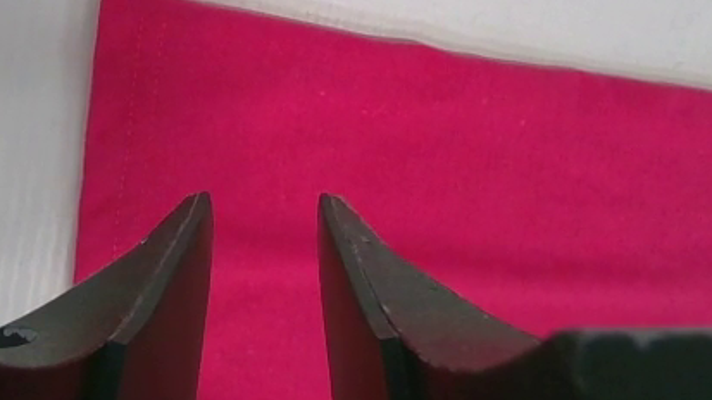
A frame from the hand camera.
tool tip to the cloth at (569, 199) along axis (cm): 6.0
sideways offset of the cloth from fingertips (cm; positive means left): -11.5
